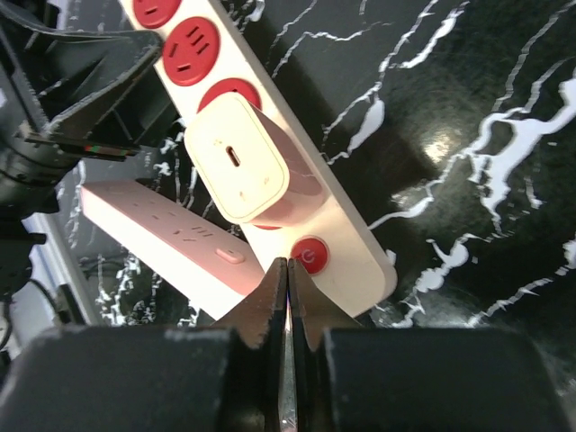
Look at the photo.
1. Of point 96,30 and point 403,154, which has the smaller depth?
point 403,154
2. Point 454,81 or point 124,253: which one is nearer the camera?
point 454,81
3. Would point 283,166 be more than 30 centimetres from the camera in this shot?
nope
